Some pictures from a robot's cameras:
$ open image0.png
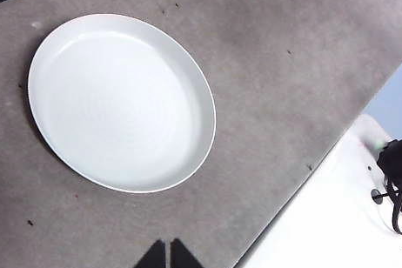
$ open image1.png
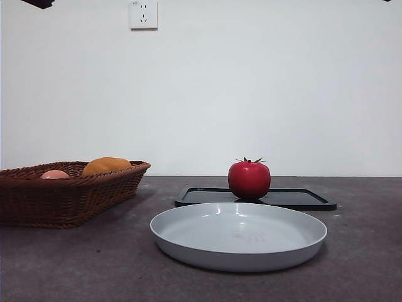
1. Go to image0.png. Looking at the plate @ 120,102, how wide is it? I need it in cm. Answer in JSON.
{"value_cm": 18.9}
